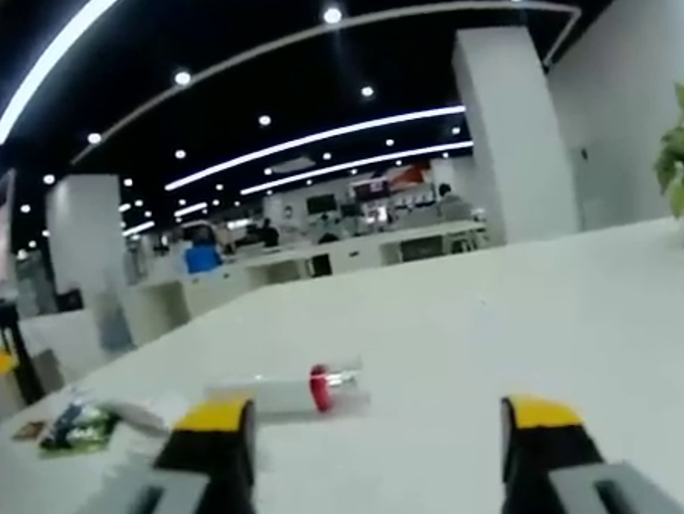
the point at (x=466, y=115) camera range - 2787 millimeters.
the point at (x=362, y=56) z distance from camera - 3007 millimeters.
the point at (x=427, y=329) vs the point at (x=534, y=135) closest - The point at (x=427, y=329).
